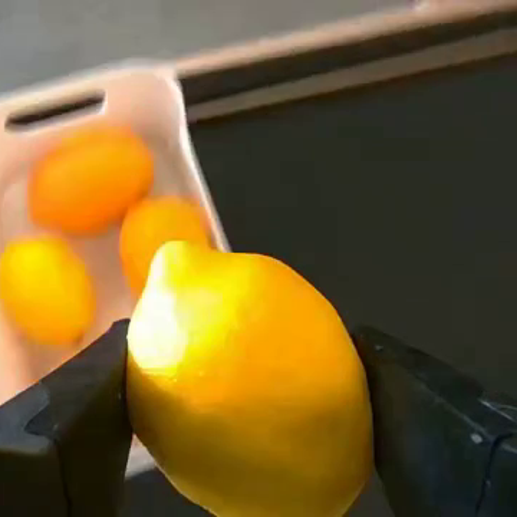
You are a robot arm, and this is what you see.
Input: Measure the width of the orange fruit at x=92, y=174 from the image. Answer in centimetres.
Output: Somewhere near 5.4 centimetres.
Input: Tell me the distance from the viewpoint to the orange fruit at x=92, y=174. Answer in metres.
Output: Somewhere near 0.265 metres.
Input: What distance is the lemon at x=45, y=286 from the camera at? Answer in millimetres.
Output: It's about 255 millimetres away.
